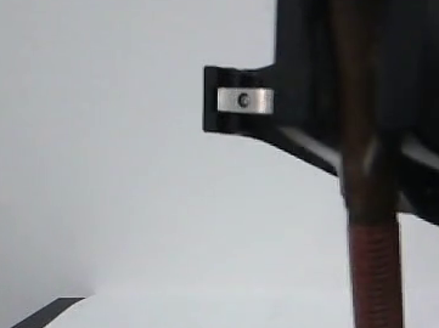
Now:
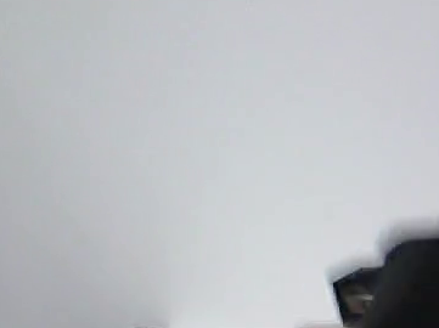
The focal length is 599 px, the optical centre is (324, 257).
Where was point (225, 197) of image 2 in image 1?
[142, 153]
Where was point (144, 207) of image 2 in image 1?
[55, 168]
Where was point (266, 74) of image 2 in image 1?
[174, 20]
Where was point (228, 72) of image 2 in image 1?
[132, 18]
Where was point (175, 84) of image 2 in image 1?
[77, 33]
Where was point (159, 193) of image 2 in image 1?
[70, 153]
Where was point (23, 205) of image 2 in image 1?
out of view
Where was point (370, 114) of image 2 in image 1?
hidden
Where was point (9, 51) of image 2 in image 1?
out of view
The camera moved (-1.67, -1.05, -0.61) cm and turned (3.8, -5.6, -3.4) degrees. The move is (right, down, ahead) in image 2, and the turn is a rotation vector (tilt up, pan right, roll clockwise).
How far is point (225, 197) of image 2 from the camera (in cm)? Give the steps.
In image 1: (142, 153)
Lens distortion: small
Corrected for the turn = (142, 153) rotated by (-3.8, 5.6, 3.4) degrees = (211, 187)
Parallax in x = 211 − 225 = -14 px
Pixels from centre = 211 − 324 = -113 px
Depth = (focal length × move right − pixels from centre × move ahead) / parallax = (599 × (-1.67) − (-113) × (-0.61)) / (-14) = (-1000.33 − 68.93) / (-14) = -1069.26 / (-14) = 76.4 cm
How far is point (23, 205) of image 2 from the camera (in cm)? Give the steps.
In image 1: out of view, so can't triangulate
Depth ≈ 88.2 cm
